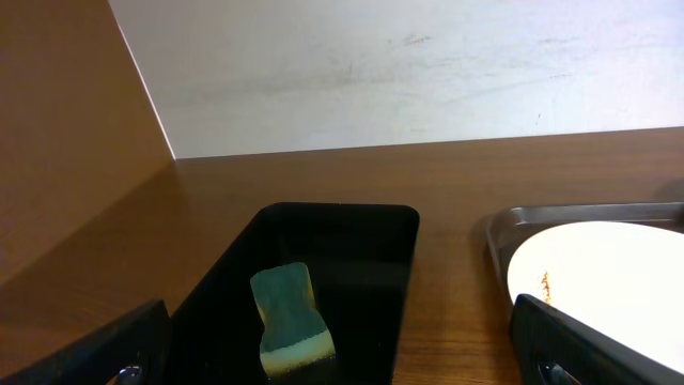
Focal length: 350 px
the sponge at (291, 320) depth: 0.277 m
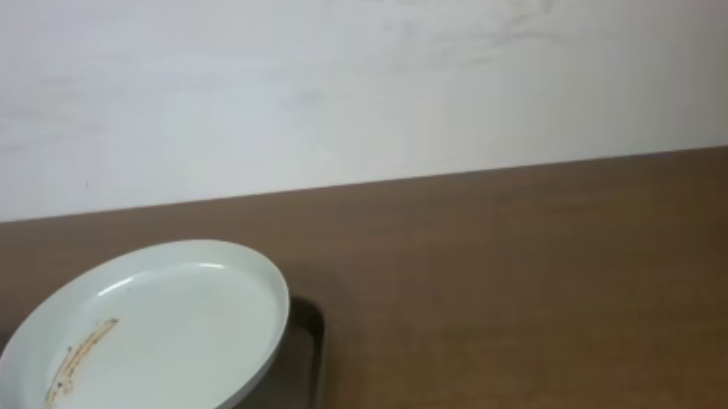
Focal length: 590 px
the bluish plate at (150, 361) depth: 0.387 m
